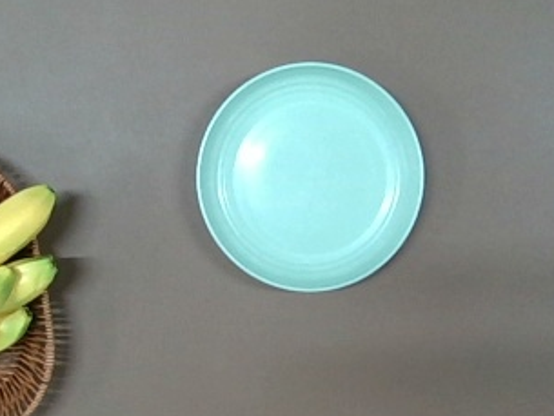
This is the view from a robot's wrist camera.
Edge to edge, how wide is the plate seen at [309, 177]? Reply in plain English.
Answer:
Roughly 7.8 in.
